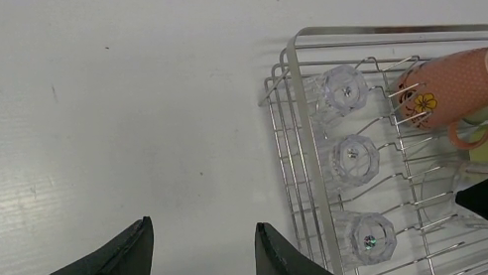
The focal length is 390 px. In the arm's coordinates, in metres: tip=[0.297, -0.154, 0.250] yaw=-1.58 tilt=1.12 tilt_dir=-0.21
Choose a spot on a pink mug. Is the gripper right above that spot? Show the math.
Pink mug: at (445, 88)
Where the gripper would land: (121, 247)
Offset right in the image ~ 0.325 m
Offset up in the image ~ 0.175 m
Image right, in the arm's axes = (cos(yaw), sin(yaw)) = (cos(-1.58), sin(-1.58)) = (-0.009, -1.000)
Image up, in the arm's axes = (-sin(yaw), cos(yaw)) = (1.000, -0.009)
Move = offset right * image right + offset up * image up = 0.325 * (-0.009, -1.000) + 0.175 * (1.000, -0.009) = (0.172, -0.327) m
Goal = tip + move = (0.297, -0.154) + (0.172, -0.327) = (0.469, -0.481) m
Distance to move = sqrt(0.172**2 + (-0.327)**2) = 0.369 m
Lined up (within 0.02 m)? 0.369 >= 0.02, so no
